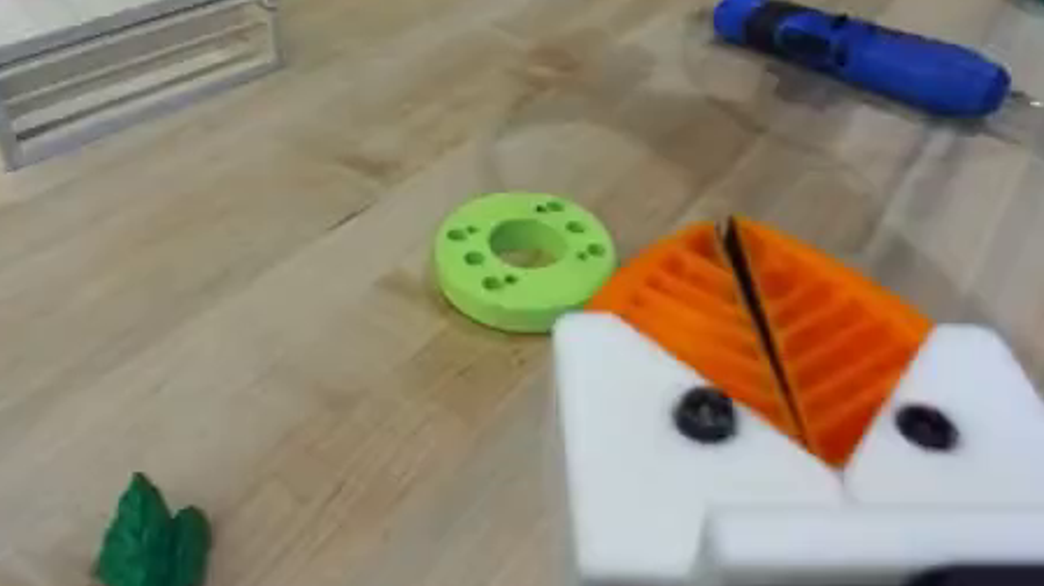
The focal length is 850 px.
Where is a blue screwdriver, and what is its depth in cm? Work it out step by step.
Position in the image: (866, 47)
Edge pixels: (715, 14), (1006, 97)
Size in pixels = √((1006 − 715)² + (97 − 14)²) = 303 px
Actual size ≈ 20.2 cm
Depth = focal length × actual size / size in pixels = 850 × 20.2 / 303 = 56.7 cm
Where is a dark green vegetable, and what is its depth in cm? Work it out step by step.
Position in the image: (152, 547)
Edge pixels: (104, 541), (205, 566)
Size in pixels = √((205 − 104)² + (566 − 541)²) = 104 px
Actual size ≈ 3.3 cm
Depth = focal length × actual size / size in pixels = 850 × 3.3 / 104 = 27.0 cm
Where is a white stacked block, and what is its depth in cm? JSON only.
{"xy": [89, 47], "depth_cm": 48.7}
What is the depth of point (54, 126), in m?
0.477
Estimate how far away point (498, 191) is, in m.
0.476
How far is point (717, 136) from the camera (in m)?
0.538
